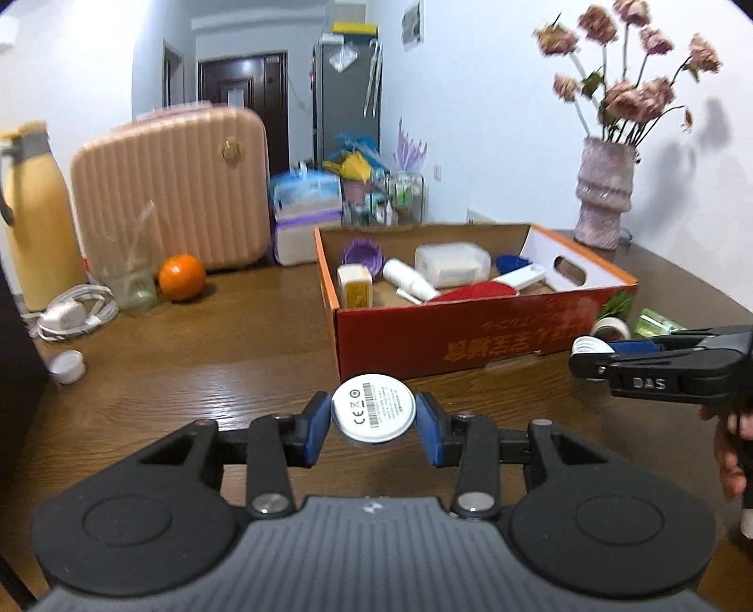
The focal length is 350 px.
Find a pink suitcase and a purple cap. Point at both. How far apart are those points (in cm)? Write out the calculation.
Pink suitcase: pixel (202, 166), depth ≈ 40.1 cm
Purple cap: pixel (362, 251), depth ≈ 45.0 cm
Gap across the image ≈ 24.4 cm
Depth gap = 45.0 − 40.1 = 4.9 cm
Distance = √(gap across the image² + depth gap²) = √(24.4² + 4.9²) = 24.9 cm
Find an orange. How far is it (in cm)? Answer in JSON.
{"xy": [181, 279], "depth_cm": 39.0}
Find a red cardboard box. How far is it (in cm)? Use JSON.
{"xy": [398, 338], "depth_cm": 26.1}
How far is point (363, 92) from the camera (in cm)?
260.3
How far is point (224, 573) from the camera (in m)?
0.038
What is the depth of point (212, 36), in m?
3.103
